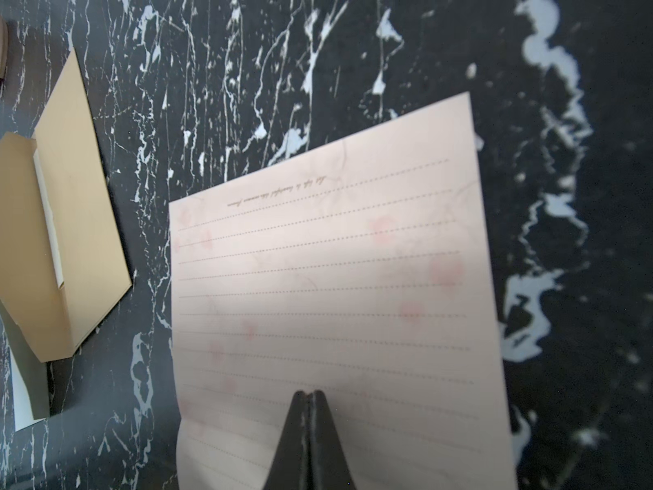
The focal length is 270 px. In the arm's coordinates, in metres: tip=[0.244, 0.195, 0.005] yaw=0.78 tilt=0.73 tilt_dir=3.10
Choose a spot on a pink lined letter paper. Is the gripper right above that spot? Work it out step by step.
Pink lined letter paper: pixel (334, 275)
Going straight down, the gripper lands at: (314, 404)
Gap right in the picture ≈ 0.009 m
Gap up in the picture ≈ 0.042 m
Picture right, in the arm's axes = (cos(yaw), sin(yaw)) = (cos(0.78), sin(0.78)) = (0.711, 0.703)
Picture up, in the arm's axes = (-sin(yaw), cos(yaw)) = (-0.703, 0.711)
Move = gap right × picture right + gap up × picture up = 0.009 × (0.711, 0.703) + 0.042 × (-0.703, 0.711) = (-0.023, 0.036) m
New position = tip + move = (0.244, 0.195) + (-0.023, 0.036) = (0.221, 0.231) m
Length of the move = √((-0.023)² + 0.036²) = 0.043 m
Lined up (within 0.02 m)? 0.043 ≥ 0.02, so no
